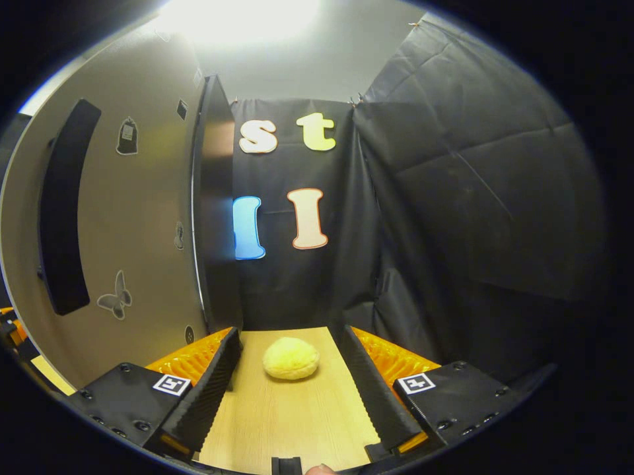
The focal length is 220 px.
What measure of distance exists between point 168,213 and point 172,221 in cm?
1.7

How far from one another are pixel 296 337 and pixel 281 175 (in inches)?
30.20

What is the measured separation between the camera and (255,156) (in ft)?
2.908

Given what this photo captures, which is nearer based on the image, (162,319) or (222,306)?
(162,319)

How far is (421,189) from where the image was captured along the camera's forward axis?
59.1 cm

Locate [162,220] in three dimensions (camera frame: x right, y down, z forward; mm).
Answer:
(-204, -28, 225)

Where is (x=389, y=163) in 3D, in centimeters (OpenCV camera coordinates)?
(28.5, -31.8, 72.6)

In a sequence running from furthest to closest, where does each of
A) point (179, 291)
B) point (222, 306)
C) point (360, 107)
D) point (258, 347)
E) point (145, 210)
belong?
point (360, 107)
point (258, 347)
point (222, 306)
point (179, 291)
point (145, 210)

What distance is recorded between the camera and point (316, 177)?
0.927 meters

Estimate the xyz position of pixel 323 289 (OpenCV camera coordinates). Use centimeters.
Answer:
(3.5, 26.9, 92.9)

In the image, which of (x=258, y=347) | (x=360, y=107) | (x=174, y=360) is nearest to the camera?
(x=174, y=360)

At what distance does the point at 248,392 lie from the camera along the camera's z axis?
0.366 meters

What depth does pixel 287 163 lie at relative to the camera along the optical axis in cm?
91.1

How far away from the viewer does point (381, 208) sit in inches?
34.16

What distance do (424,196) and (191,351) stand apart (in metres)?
0.676

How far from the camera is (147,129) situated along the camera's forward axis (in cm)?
15.9

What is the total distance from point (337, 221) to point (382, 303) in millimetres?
457

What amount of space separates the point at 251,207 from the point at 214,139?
17.93 inches

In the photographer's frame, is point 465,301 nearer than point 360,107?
Yes

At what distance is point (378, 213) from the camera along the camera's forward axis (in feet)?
2.952

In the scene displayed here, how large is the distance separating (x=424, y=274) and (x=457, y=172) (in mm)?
383

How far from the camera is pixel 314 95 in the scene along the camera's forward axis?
1004 millimetres

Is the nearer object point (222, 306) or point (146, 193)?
point (146, 193)
